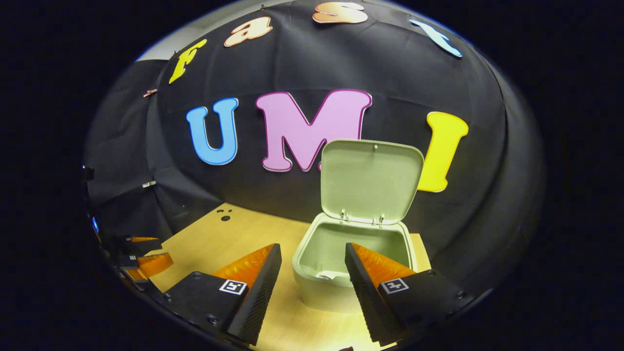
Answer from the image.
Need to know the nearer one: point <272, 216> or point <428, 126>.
The closer one is point <428, 126>.
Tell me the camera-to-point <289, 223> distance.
I'd say 0.707 metres.
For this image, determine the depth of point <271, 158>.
Its depth is about 0.510 metres.
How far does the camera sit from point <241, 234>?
0.609 metres.
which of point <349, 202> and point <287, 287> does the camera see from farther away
Point <287, 287> lies farther out.
